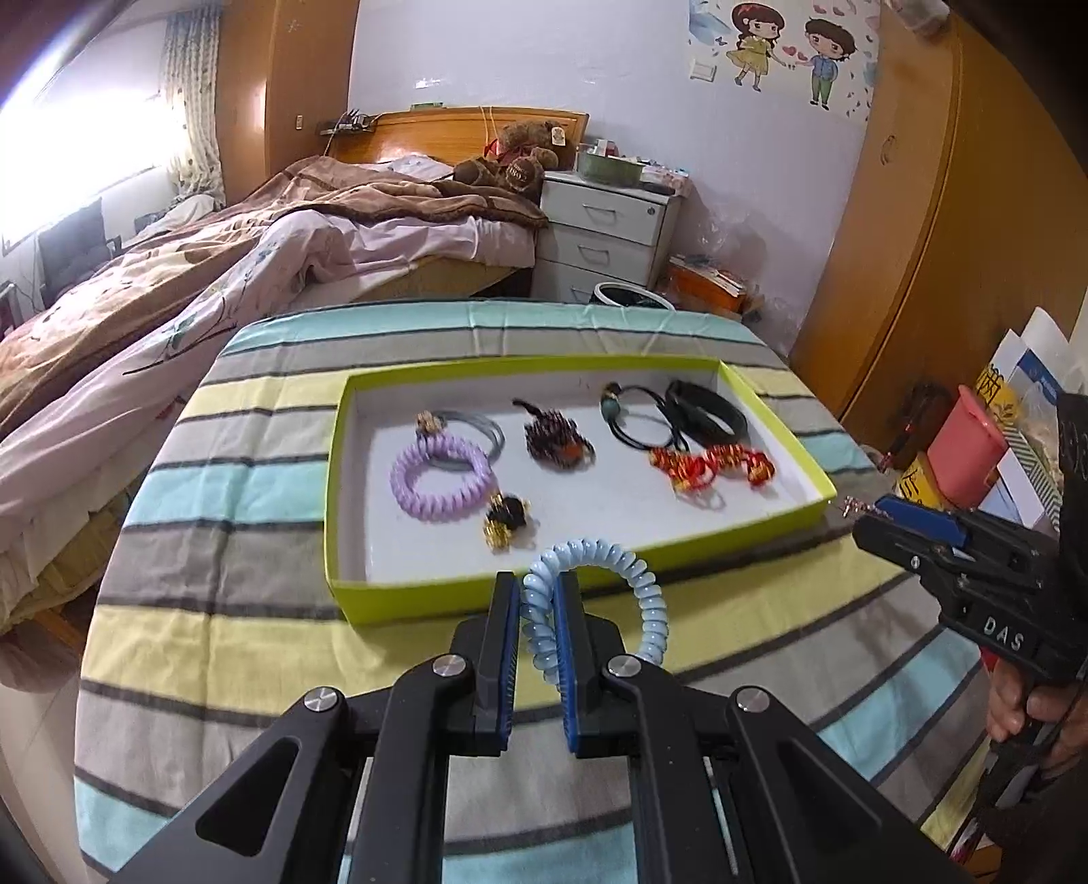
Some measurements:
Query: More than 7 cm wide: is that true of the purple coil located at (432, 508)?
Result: no
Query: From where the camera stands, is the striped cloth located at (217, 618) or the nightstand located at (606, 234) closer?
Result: striped cloth
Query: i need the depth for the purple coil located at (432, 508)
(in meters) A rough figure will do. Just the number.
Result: 0.20
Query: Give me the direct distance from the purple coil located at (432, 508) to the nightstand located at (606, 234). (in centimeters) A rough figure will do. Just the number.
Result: 122
